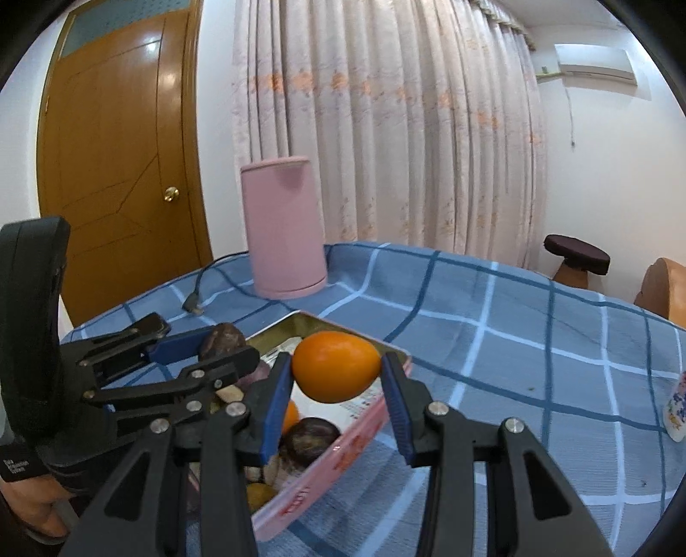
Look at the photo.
Depth estimate for the surface at column 324, row 352, please. Use cm. Answer: The range from the camera to the surface at column 324, row 352 is 11.0 cm.
How far is the surface at column 324, row 212 located from the surface at column 513, row 255? Use cm. Answer: The 3D distance between the surface at column 324, row 212 and the surface at column 513, row 255 comes to 169.3 cm.
How far back from the lens is the surface at column 324, row 212? Use cm. Answer: The surface at column 324, row 212 lies at roughly 112.2 cm from the camera.
How far is the surface at column 543, row 331 from where the picture was taken? Use cm. Answer: The surface at column 543, row 331 has a depth from the camera of 28.0 cm.
Estimate the distance between the camera and the surface at column 513, row 239. Use cm. Answer: Seen from the camera, the surface at column 513, row 239 lies at a depth of 174.1 cm.
